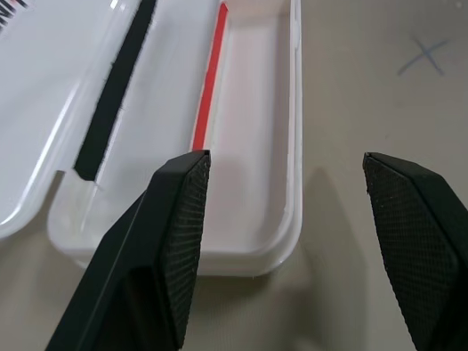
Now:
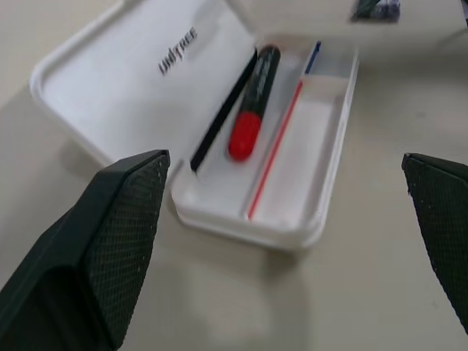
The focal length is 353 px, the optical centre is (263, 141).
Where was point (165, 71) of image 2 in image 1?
out of view
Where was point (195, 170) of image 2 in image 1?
[93, 179]
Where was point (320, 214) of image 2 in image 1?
[294, 205]
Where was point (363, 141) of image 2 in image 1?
[331, 68]
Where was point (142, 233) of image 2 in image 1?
on the gripper
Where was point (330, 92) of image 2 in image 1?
[268, 8]
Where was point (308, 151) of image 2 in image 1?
[254, 103]
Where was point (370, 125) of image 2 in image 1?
[335, 42]
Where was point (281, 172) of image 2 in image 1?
[221, 147]
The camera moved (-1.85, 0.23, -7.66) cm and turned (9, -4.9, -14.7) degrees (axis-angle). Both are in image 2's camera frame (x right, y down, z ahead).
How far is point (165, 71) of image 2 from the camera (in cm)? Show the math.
Same point in image 1: out of view, so can't triangulate
Depth by eye ≈ 22.7 cm
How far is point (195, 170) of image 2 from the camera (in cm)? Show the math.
Same point in image 1: (93, 179)
Lens distortion: small
Corrected for the turn = (93, 179) rotated by (-9, 4.9, 14.7) degrees = (115, 193)
Shift in x = 115 − 195 = -80 px
Pixels from centre = 115 − 263 = -148 px
Depth = (focal length × move right − pixels from centre × move ahead) / shift = (353 × (-1.85) − (-148) × (-7.66)) / (-80) = (-653.05 − 1133.68) / (-80) = -1786.73 / (-80) = 22.3 cm
